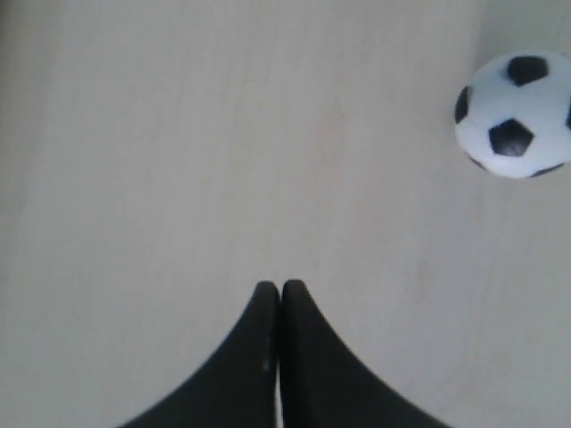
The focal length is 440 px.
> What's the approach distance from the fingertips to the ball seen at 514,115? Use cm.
1.0 cm
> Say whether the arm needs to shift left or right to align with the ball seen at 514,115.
Right
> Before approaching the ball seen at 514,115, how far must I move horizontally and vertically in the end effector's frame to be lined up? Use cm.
5.9 cm right, then 5.2 cm up
